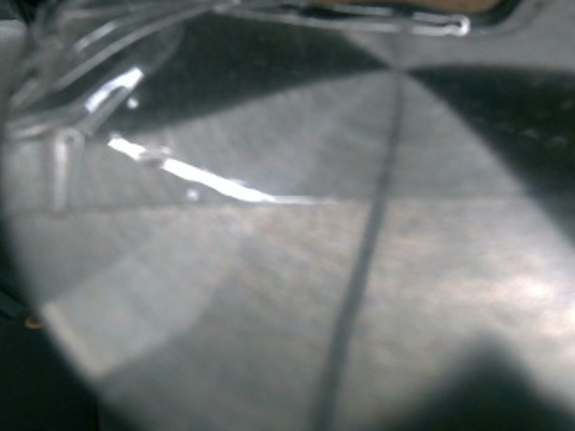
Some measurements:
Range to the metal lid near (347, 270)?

Approx. 191 millimetres

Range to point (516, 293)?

Approx. 192 millimetres

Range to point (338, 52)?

Approx. 277 millimetres

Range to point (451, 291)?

Approx. 189 millimetres

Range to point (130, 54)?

Approx. 249 millimetres

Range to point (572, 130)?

Approx. 262 millimetres

